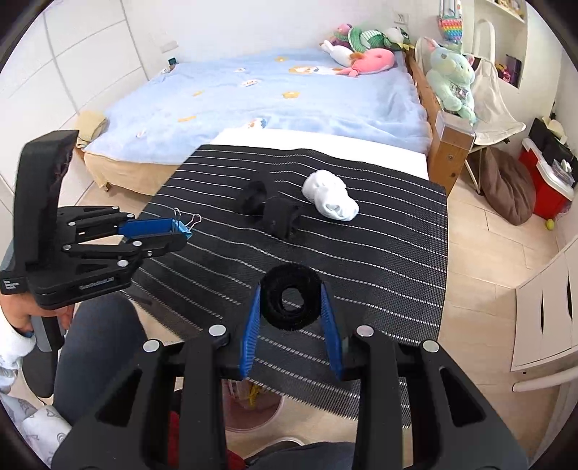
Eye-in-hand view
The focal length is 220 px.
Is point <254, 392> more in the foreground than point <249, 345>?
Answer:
Nope
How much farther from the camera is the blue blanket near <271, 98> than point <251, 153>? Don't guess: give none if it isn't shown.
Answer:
Compared with point <251, 153>, the blue blanket near <271, 98> is farther from the lens by 0.321 m.
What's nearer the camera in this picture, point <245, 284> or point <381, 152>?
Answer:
Between point <381, 152> and point <245, 284>, the nearer to the camera turns out to be point <245, 284>.
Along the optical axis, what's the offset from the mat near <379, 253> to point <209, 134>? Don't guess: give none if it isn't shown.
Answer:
Taking the mat near <379, 253> as the reference, point <209, 134> is farther away by 0.338 m.
